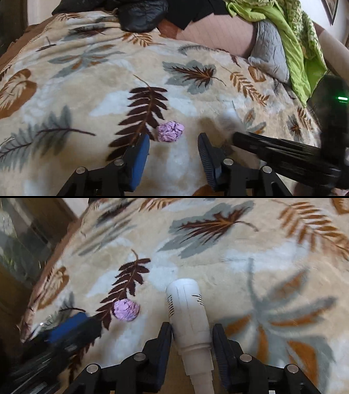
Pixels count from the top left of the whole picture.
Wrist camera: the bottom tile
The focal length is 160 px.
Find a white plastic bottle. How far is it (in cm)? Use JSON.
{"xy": [191, 330], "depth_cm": 11.2}
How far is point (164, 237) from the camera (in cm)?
25.6
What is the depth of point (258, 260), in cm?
16.9
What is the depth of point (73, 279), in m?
0.239
